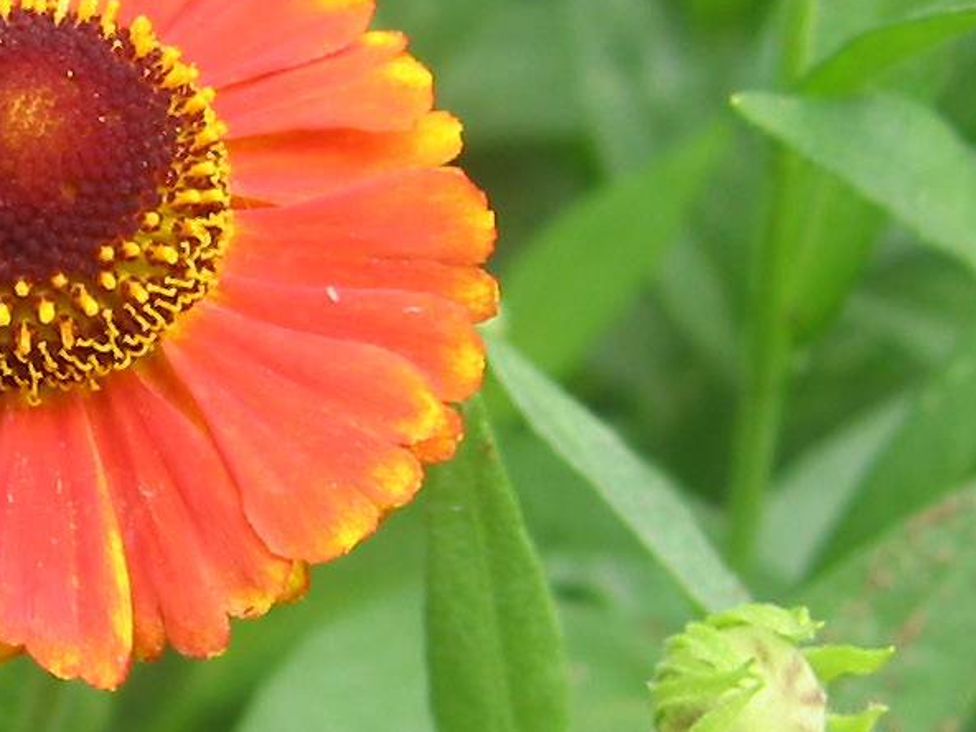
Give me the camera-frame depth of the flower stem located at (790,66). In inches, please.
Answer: 9.1in
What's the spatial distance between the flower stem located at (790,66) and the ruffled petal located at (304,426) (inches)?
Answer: 1.7in
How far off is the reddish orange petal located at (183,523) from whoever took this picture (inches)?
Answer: 8.2in
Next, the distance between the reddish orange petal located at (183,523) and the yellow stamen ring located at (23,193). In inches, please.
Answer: 0.8in
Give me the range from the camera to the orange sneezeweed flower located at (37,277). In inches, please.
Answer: 8.4in
